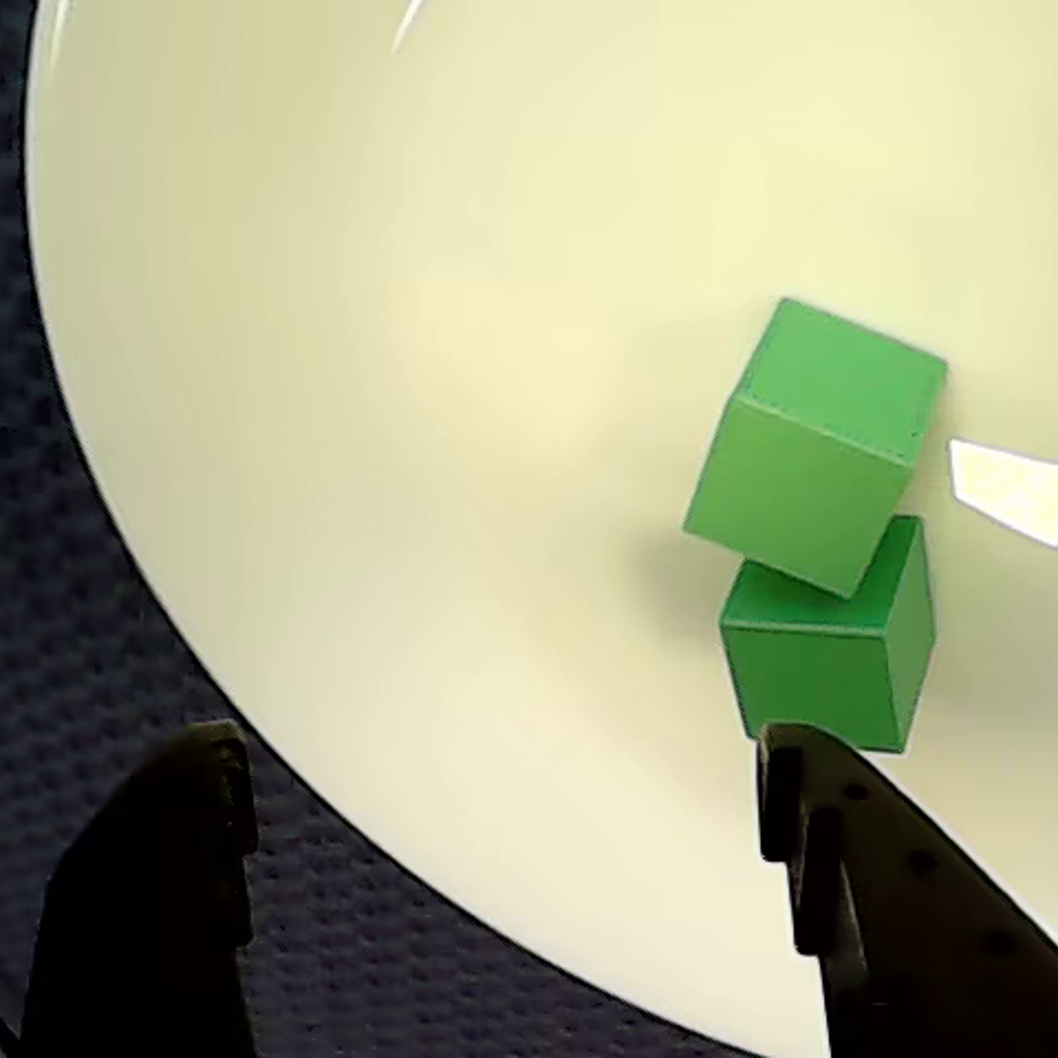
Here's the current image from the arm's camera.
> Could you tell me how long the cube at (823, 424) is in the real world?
3.1 centimeters
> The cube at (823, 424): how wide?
2.2 centimeters
